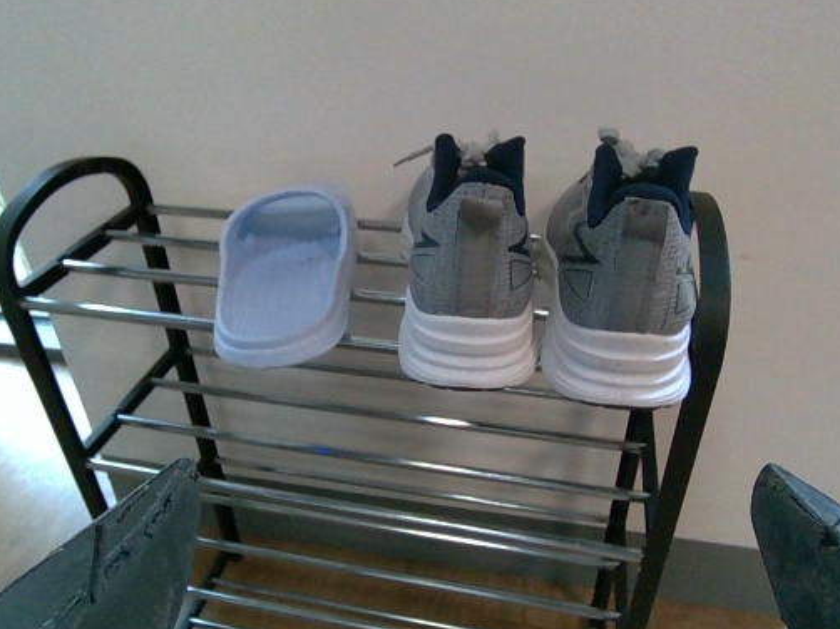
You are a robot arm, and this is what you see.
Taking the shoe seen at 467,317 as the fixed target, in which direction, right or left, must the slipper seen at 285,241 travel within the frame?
Right

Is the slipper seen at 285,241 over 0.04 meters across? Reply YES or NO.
YES

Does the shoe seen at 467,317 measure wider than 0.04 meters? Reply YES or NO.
YES

